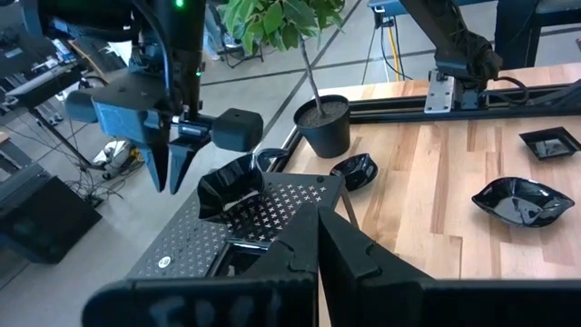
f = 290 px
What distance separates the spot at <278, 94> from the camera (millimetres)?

Depth: 2952 mm.

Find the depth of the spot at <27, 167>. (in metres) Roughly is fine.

It's 2.28 m away.

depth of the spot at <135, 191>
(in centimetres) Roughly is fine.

It's about 253 cm away.

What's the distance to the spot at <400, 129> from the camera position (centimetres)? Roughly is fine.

It's roughly 63 cm from the lens.

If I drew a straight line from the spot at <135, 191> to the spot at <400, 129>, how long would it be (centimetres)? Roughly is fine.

Close to 249 cm.

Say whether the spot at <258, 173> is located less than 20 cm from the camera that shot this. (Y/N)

N

